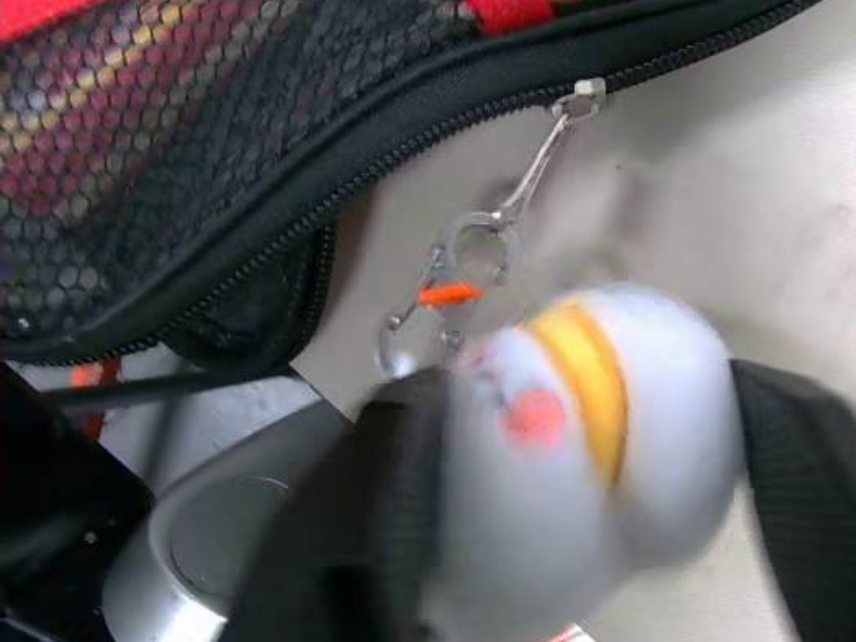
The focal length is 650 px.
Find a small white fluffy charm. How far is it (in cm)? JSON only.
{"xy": [594, 429], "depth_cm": 8.5}
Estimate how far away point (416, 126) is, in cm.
11.0
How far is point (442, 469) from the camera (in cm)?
8.8
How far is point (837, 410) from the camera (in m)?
0.081
